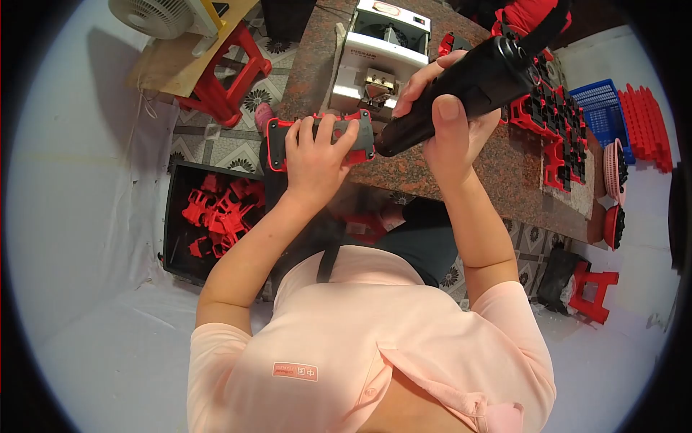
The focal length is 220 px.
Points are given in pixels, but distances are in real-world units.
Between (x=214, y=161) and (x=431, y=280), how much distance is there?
110.3 centimetres

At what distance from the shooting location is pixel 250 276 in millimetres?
284

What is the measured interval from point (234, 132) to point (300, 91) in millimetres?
820

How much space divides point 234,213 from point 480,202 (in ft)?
2.844

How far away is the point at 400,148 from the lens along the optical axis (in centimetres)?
22.9

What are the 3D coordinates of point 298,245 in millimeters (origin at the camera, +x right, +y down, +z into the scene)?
(-104, 60, 458)

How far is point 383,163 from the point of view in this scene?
405mm

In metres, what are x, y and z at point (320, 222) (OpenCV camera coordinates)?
(-0.064, 0.012, 0.509)

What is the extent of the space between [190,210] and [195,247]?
0.167 metres

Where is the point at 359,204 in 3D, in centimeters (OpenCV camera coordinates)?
(5.4, -6.1, 109.3)

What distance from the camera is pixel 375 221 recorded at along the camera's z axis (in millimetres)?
925

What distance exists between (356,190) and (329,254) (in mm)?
682

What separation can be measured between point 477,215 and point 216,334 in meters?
0.333

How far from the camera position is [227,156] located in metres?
0.985

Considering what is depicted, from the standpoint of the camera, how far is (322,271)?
366 mm

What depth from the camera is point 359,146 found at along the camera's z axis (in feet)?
1.018

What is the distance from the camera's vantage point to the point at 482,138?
138mm

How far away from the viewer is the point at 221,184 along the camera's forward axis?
87.5 centimetres
